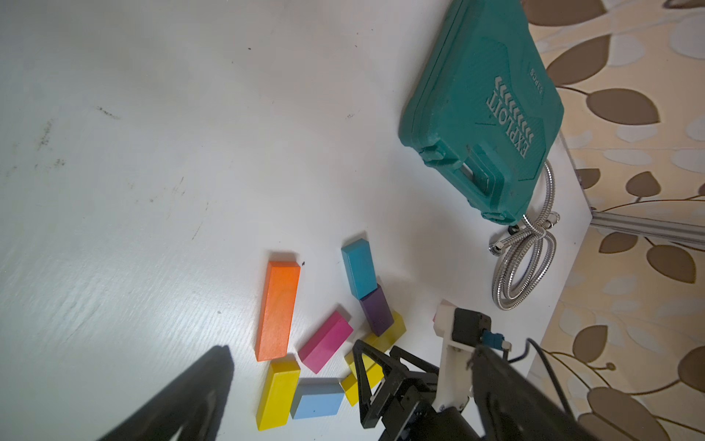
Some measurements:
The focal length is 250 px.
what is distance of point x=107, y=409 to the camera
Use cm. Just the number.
19.1
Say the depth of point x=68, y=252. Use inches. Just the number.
6.4
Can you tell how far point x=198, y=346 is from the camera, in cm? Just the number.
21.6
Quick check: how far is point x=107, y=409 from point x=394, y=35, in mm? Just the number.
403
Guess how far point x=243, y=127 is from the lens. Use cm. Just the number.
20.2
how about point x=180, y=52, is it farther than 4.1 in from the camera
yep
